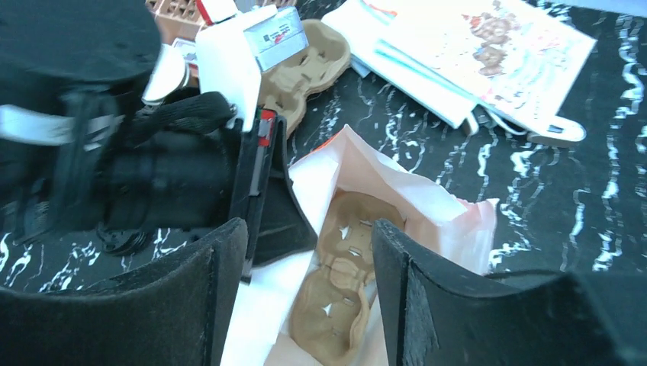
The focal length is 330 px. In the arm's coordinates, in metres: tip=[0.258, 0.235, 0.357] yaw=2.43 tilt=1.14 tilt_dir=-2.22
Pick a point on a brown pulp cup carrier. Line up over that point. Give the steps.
Brown pulp cup carrier: pixel (343, 282)
Spot straight below the gripper: (346, 260)
Error right in the image ~ -0.004 m
Error up in the image ~ -0.030 m
Image right, in the arm's axes = (cos(yaw), sin(yaw)) = (cos(2.43), sin(2.43)) = (-0.757, 0.653)
Image up, in the arm's axes = (-sin(yaw), cos(yaw)) = (-0.653, -0.757)
Move = error right * image right + error up * image up = -0.004 * (-0.757, 0.653) + (-0.030) * (-0.653, -0.757) = (0.023, 0.020) m
Target = tip + move = (0.258, 0.235) + (0.023, 0.020) = (0.281, 0.255) m
Distance to move = sqrt(0.023**2 + 0.020**2) = 0.030 m
Already lined up (within 0.02 m)? 0.030 >= 0.02, so no
